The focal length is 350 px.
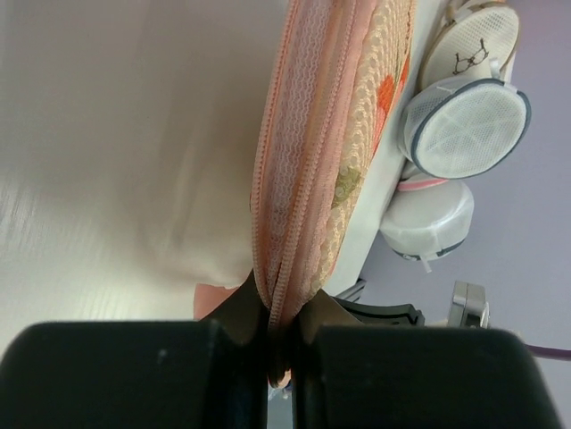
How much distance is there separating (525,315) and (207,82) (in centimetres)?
77.0

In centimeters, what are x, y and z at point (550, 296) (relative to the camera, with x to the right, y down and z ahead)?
(51.1, 15.4, 67.1)

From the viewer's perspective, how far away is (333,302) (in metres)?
0.091

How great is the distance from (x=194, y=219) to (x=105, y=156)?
0.076m

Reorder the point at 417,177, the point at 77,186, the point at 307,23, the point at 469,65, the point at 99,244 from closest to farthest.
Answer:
the point at 307,23
the point at 77,186
the point at 99,244
the point at 469,65
the point at 417,177

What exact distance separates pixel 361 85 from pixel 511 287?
77.5 cm

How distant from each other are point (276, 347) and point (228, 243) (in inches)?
6.91

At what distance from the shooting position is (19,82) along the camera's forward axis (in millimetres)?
116

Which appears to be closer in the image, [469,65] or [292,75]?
[292,75]

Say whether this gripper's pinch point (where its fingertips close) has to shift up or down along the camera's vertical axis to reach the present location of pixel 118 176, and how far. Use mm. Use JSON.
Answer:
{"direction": "up", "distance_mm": 37}

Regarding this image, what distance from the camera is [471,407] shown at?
2.9 centimetres

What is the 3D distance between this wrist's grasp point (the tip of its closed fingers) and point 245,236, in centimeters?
13.5

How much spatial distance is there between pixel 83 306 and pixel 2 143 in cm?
8.8

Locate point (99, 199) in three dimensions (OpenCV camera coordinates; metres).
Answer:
(-0.085, -0.008, 0.157)

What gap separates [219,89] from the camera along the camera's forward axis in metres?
0.194

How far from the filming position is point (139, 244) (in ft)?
0.619

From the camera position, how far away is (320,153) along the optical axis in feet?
0.273

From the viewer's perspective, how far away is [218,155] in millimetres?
215

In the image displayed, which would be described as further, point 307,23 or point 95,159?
point 95,159

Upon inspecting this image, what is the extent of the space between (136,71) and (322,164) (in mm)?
110

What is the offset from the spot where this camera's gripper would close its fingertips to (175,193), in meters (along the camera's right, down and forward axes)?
(-0.059, -0.031, 0.047)

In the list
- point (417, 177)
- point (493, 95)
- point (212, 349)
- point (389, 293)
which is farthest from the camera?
point (389, 293)

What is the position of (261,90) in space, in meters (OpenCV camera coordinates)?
(-0.016, -0.081, 0.226)

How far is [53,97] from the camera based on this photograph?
0.126 m

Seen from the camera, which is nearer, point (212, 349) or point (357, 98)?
point (212, 349)

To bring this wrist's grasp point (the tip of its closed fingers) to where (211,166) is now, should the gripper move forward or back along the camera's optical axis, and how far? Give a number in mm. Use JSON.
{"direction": "forward", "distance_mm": 64}

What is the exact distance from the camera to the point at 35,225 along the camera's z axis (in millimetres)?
138
